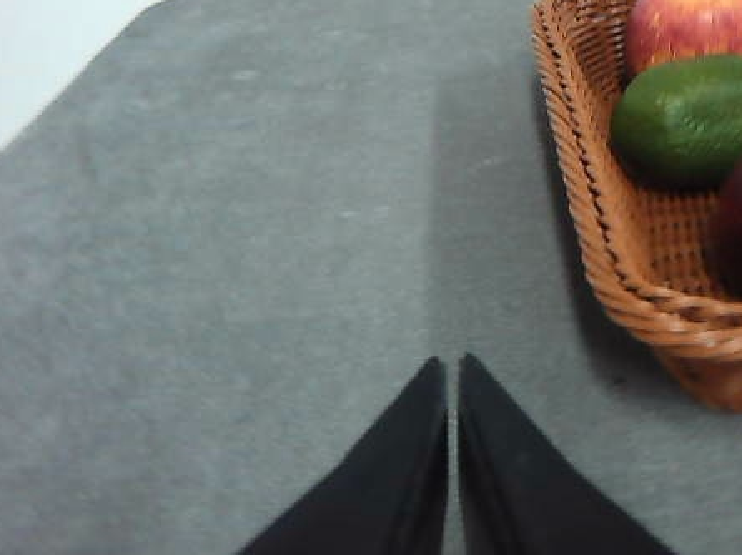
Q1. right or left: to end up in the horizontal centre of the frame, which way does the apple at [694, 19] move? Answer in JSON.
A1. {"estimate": "left"}

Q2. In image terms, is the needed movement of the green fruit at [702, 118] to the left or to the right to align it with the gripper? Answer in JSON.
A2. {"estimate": "left"}

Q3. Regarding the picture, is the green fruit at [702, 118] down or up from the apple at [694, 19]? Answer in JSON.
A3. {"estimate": "down"}

